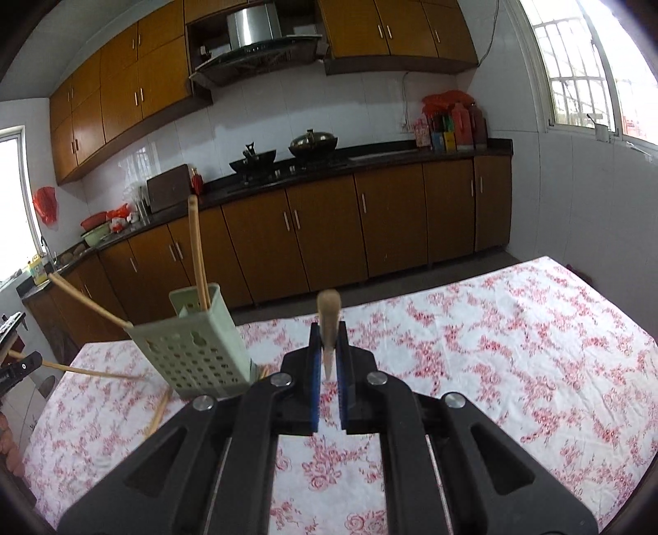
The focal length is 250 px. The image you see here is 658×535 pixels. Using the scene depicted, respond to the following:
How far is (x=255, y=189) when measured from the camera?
1.287 metres

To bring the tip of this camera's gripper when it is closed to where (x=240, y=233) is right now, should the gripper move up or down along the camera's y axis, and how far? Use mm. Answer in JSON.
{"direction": "up", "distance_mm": 236}

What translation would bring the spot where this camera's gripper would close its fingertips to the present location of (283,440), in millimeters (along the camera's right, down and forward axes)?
(-50, 154, 102)

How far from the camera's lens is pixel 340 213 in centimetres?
139.2

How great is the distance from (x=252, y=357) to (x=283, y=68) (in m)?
1.941

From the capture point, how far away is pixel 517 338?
280 mm

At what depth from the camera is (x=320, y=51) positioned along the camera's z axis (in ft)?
4.040

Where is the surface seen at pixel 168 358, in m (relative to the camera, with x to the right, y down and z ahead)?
(-0.197, 0.111, 0.252)

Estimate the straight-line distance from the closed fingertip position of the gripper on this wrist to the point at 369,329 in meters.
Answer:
0.261

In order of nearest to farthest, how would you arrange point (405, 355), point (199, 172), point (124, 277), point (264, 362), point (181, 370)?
point (181, 370)
point (405, 355)
point (264, 362)
point (124, 277)
point (199, 172)

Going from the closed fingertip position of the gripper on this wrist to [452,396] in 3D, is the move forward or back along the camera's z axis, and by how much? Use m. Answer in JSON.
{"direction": "back", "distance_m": 0.063}

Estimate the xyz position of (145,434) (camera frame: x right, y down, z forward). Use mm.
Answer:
(-257, 233, 226)

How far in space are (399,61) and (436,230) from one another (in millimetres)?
1235

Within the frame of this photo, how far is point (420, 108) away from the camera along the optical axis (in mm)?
1628

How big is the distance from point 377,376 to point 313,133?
1.565m

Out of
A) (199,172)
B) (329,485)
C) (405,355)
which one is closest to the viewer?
(329,485)

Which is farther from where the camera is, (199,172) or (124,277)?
(199,172)

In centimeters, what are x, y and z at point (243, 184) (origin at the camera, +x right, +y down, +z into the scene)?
(-54.8, -54.5, 150.8)

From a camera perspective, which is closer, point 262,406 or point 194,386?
point 262,406

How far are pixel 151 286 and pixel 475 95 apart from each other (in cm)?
282.8

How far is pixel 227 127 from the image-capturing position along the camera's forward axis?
158.1cm

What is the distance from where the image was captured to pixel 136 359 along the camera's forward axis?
0.368 metres

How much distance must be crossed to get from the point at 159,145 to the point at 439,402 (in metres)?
2.298

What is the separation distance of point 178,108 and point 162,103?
5.70 inches

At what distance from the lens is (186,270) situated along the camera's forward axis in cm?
143.3

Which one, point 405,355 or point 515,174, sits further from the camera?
point 515,174

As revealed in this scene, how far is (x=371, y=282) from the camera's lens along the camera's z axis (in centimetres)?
167.1
